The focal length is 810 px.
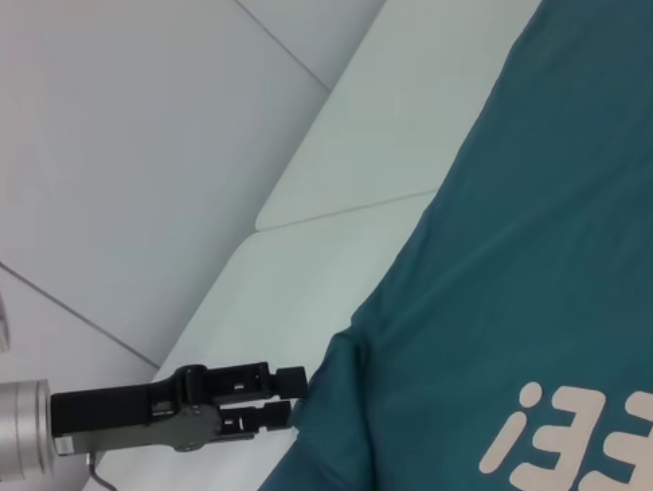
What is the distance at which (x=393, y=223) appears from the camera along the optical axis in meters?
0.64

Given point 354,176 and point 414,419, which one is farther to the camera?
point 354,176

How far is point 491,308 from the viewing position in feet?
1.54

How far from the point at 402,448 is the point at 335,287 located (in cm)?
21.4

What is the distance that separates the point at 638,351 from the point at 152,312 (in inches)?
24.41

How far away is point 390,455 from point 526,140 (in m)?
0.24

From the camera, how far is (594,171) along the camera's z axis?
47.8cm

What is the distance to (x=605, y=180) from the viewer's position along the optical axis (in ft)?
1.52

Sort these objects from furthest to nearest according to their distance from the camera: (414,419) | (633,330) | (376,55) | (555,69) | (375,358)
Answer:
1. (376,55)
2. (555,69)
3. (375,358)
4. (414,419)
5. (633,330)

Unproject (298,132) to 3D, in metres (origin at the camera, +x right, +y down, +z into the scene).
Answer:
(-0.033, -0.135, 0.983)

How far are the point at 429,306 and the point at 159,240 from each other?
453mm

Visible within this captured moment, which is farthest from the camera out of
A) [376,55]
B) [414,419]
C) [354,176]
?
[376,55]

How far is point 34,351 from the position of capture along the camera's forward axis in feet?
2.71

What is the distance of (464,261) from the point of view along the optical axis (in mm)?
521

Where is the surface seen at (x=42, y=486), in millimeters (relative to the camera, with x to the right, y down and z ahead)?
(-284, 242, 827)

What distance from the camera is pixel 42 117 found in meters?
0.83

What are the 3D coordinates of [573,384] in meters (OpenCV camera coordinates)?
(0.118, 0.066, 0.386)

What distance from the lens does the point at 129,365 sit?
880mm

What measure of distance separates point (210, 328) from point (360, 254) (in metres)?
0.22

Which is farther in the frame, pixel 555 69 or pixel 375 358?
pixel 555 69

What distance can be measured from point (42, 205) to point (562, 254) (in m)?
0.56

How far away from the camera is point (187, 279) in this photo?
912 millimetres

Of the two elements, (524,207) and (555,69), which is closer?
(524,207)
